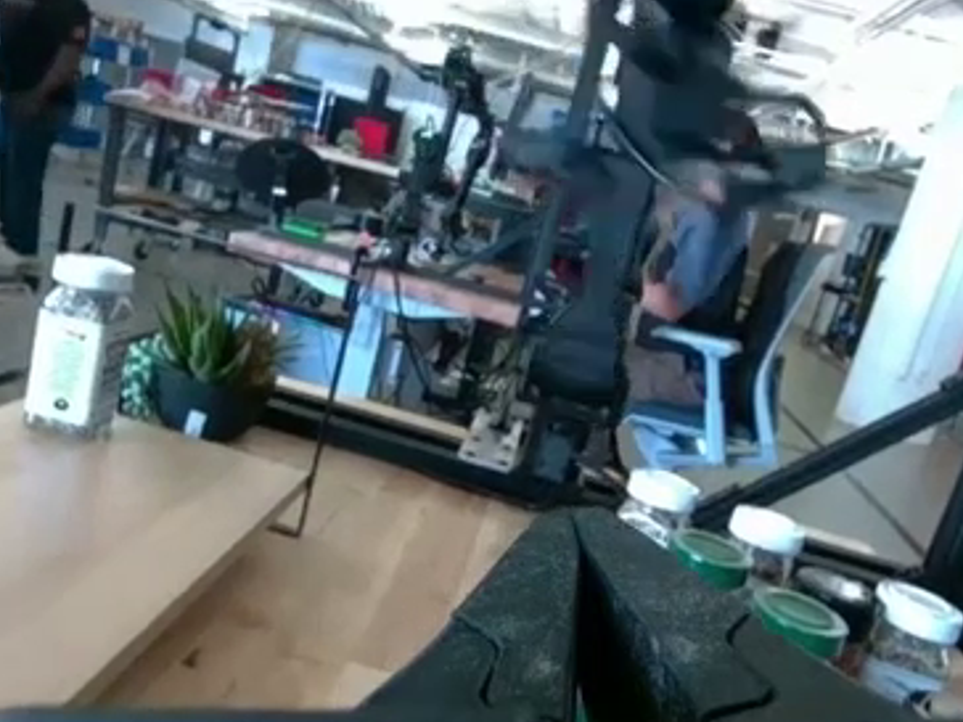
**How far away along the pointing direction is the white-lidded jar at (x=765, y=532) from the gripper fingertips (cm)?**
33.9 centimeters.

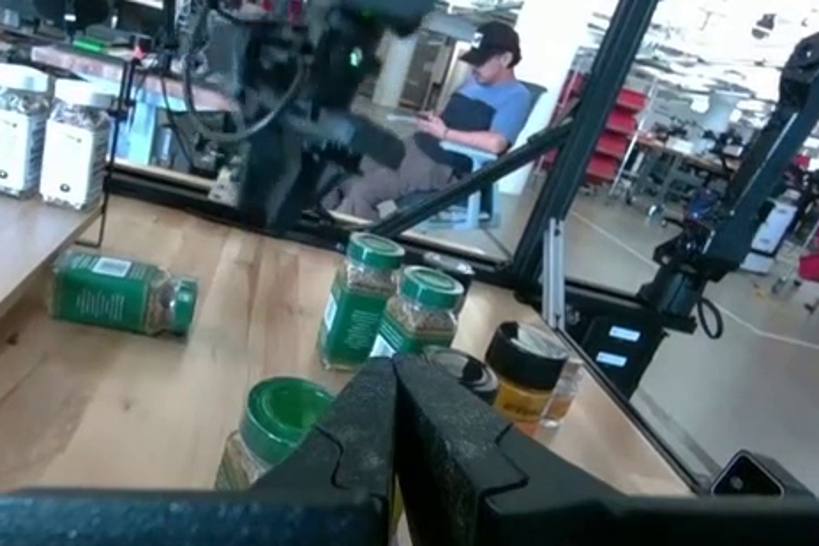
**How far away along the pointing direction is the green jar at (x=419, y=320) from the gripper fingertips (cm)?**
26.7 centimeters.

